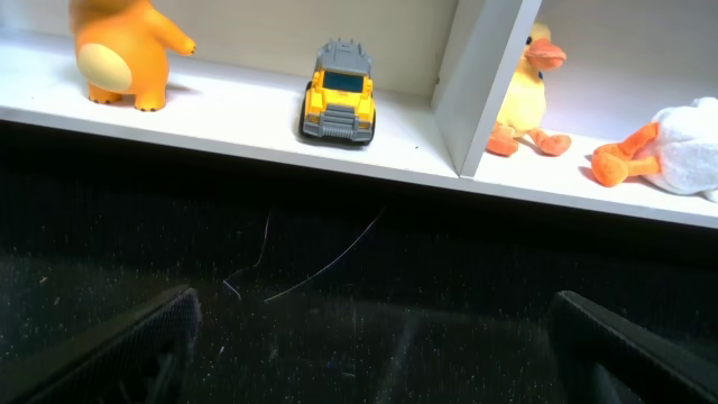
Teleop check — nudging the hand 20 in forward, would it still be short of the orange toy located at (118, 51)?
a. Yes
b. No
b
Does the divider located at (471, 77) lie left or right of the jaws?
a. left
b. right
b
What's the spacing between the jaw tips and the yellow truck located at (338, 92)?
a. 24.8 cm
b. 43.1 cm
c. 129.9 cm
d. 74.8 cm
a
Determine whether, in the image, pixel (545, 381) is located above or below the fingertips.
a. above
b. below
b
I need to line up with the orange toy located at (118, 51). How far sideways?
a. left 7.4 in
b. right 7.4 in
a
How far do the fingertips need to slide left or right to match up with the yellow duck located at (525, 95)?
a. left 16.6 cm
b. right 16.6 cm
b
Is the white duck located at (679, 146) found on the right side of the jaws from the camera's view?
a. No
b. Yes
b
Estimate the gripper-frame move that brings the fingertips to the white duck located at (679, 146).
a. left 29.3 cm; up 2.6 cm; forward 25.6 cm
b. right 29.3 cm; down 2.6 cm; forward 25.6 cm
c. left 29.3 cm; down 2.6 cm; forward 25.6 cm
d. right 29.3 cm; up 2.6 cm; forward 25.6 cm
b
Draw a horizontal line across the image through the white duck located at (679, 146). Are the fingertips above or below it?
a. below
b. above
a
